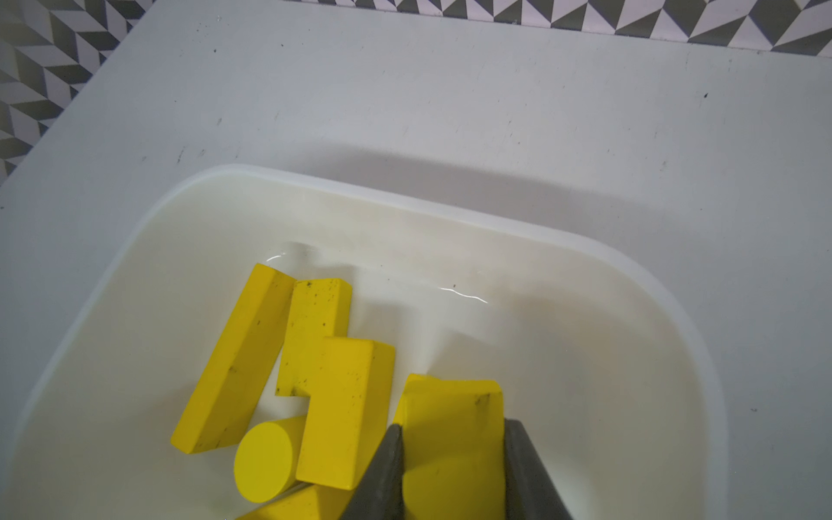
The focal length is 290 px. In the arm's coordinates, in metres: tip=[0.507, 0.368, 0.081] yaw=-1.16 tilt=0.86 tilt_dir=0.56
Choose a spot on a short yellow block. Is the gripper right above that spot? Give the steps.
Short yellow block: at (455, 400)
Where the gripper would land: (447, 437)
Offset right in the image ≈ 0.005 m
Offset up in the image ≈ 0.011 m
Image right, in the arm's axes = (cos(yaw), sin(yaw)) = (cos(-1.16), sin(-1.16)) = (0.399, -0.917)
Image up, in the arm's axes = (-sin(yaw), cos(yaw)) = (0.917, 0.399)
Move = offset right × image right + offset up × image up = 0.005 × (0.399, -0.917) + 0.011 × (0.917, 0.399) = (0.012, 0.000) m
New position = tip + move = (0.507, 0.368) + (0.012, 0.000) = (0.519, 0.368) m
Length of the move = √(0.012² + 0.000²) = 0.012 m
Lined up (within 0.02 m)? 0.012 < 0.02, so yes
